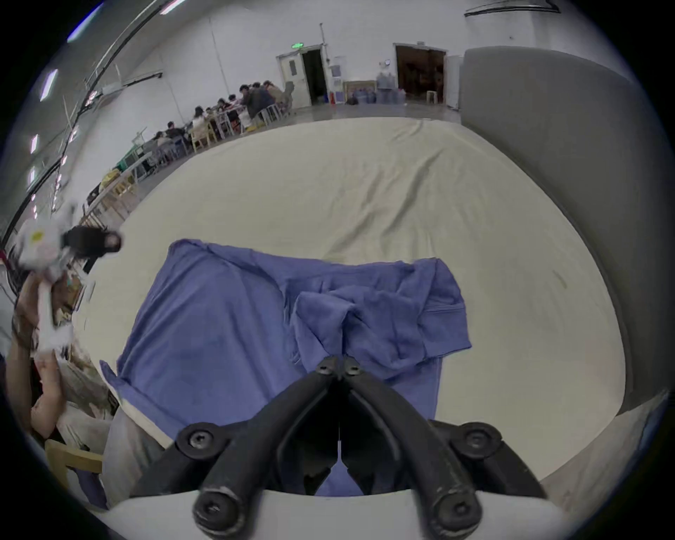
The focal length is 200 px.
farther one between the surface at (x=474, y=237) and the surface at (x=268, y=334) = the surface at (x=474, y=237)
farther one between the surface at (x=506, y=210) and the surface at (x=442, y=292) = the surface at (x=506, y=210)
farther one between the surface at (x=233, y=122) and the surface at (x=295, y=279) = the surface at (x=233, y=122)
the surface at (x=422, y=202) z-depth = 38.2 centimetres
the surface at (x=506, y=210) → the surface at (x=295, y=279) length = 48.6 centimetres
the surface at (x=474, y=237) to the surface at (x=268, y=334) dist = 37.9 centimetres
